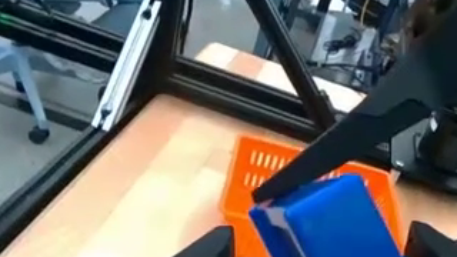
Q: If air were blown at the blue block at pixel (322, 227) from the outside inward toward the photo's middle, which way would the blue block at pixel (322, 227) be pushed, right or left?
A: Left
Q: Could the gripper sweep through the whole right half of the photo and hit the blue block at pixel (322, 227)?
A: Yes
